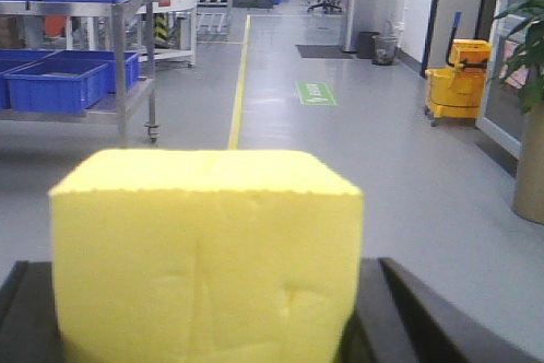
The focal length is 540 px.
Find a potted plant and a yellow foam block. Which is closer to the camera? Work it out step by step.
Potted plant: pixel (531, 48), depth ≈ 220.2 cm
Yellow foam block: pixel (205, 278), depth ≈ 8.5 cm
Comparison: 8.5 < 220.2
Closer: yellow foam block
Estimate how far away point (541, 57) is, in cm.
217.8
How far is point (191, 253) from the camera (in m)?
0.08
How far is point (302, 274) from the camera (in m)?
0.09
